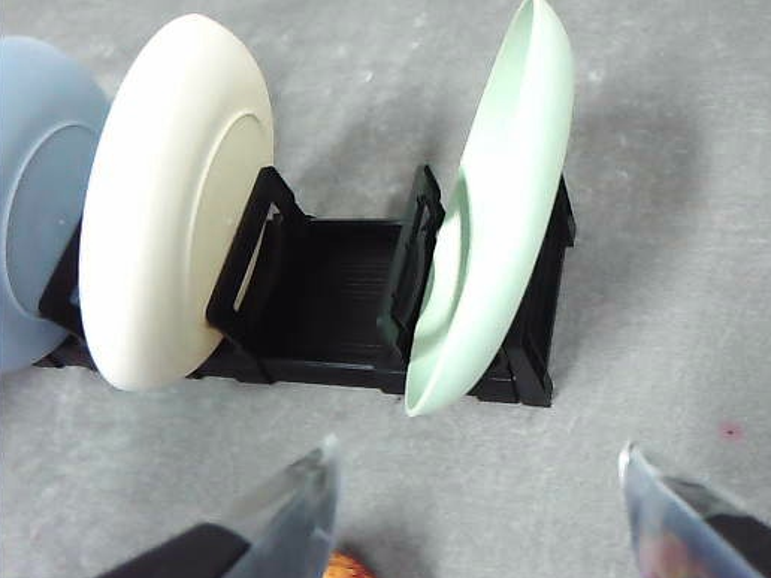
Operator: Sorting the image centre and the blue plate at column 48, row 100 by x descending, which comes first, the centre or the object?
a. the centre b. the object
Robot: a.
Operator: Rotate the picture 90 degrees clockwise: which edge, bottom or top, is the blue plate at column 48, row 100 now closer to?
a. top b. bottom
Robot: a.
